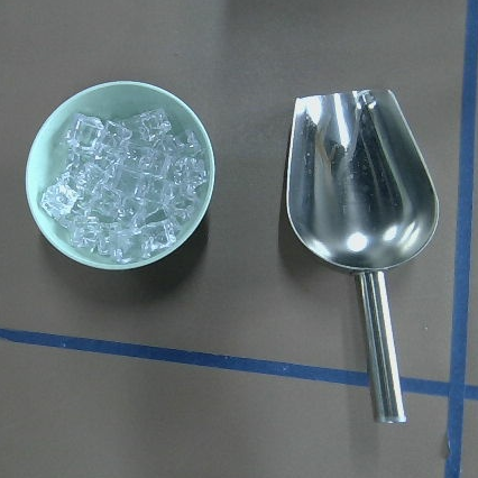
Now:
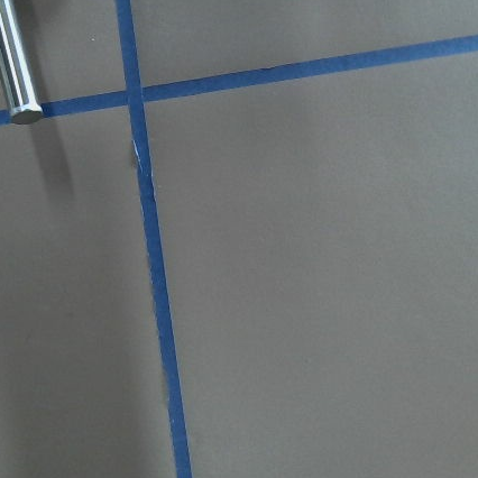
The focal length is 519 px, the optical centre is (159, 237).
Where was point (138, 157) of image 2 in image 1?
[450, 450]
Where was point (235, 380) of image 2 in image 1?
out of view
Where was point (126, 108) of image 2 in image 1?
[445, 399]
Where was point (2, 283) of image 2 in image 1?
out of view
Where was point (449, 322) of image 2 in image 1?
out of view
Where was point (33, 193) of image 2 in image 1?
[338, 454]
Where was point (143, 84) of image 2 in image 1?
[466, 382]
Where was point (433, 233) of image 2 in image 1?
out of view
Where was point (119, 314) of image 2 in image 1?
out of view
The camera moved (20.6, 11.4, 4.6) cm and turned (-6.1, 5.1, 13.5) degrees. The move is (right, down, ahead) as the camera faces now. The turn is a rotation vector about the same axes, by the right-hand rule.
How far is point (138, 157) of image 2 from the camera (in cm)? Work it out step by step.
Same point in image 1: (450, 450)
Lens distortion: small
With the camera's turn undone = (450, 450) rotated by (6.1, -5.1, -13.5) degrees = (417, 318)
Shift in x = 417 - 138 = 279 px
Pixels from centre = 417 - 159 = 258 px
Depth = (focal length * move right - pixels from centre * move ahead) / shift = (519 * 20.6 - 258 * 4.6) / 279 = (10691.4 - 1186.8) / 279 = 9504.6 / 279 = 34.1 cm
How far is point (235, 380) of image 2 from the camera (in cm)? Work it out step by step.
Same point in image 1: out of view, so can't triangulate
Depth by eye: about 33.6 cm
